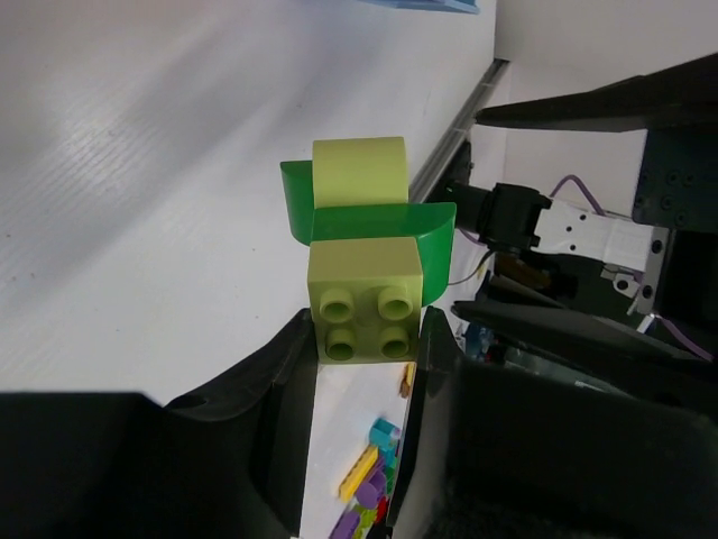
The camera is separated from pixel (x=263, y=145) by 29 cm.
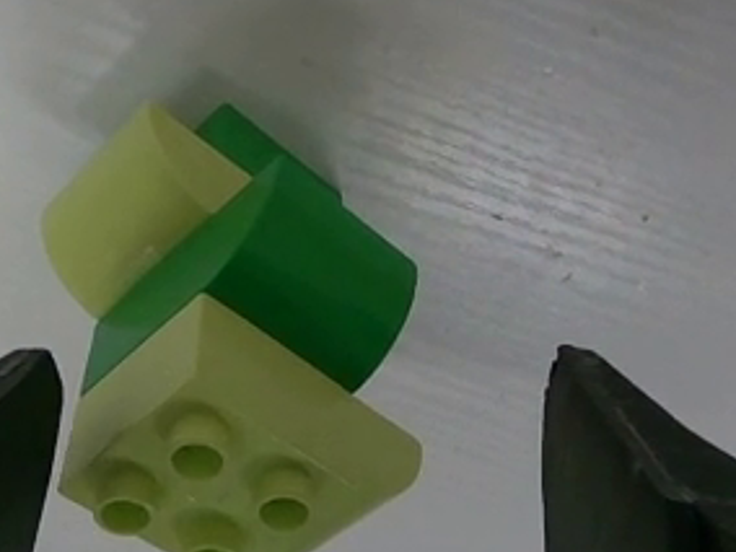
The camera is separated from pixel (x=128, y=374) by 15 cm.
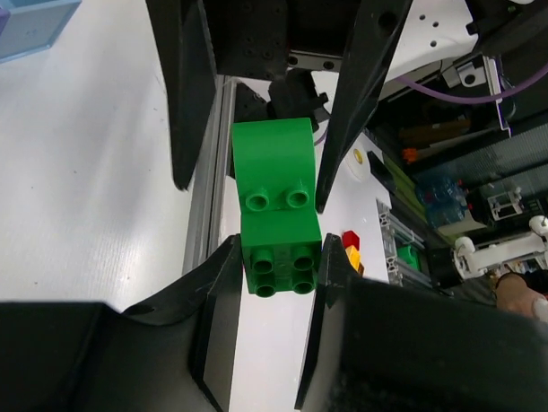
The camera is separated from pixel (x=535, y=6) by 36 cm.
